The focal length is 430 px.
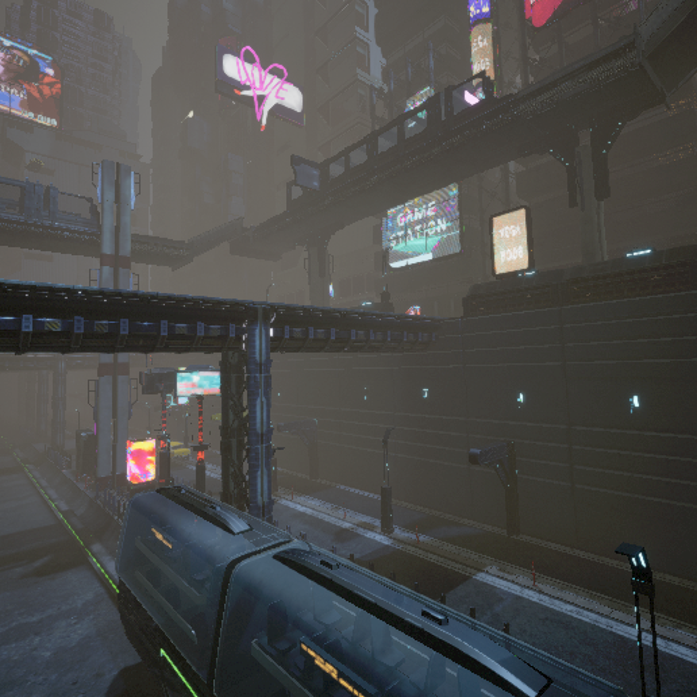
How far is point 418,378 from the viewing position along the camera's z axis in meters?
28.6

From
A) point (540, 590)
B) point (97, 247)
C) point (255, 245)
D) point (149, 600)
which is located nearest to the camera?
point (149, 600)

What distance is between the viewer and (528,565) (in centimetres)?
1970

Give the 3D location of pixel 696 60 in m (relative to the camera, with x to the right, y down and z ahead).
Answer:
(17.78, -14.75, 20.61)

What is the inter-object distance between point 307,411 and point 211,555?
23395 millimetres

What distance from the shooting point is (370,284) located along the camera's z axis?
54242 millimetres

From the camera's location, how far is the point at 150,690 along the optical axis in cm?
1498

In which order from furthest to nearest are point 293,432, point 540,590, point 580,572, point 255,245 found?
point 255,245
point 293,432
point 580,572
point 540,590

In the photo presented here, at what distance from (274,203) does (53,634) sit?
71.4 metres

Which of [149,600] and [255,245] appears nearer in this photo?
[149,600]

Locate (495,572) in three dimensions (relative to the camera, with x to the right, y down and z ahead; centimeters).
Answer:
(652, 982, 1922)

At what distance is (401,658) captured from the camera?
342 inches

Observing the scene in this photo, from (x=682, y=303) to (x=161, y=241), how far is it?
39741mm

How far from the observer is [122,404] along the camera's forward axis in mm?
36809

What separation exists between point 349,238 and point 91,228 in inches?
1185

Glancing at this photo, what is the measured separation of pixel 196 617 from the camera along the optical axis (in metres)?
12.9

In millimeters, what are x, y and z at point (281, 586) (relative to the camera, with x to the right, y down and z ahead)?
(-1648, 5964, 11237)

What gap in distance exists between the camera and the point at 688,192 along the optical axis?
26.7 metres

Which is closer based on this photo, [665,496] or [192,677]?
[192,677]

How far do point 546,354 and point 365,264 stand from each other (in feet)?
116

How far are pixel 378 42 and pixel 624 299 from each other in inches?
1701

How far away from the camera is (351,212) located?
128ft

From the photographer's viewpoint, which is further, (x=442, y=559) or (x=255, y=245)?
(x=255, y=245)
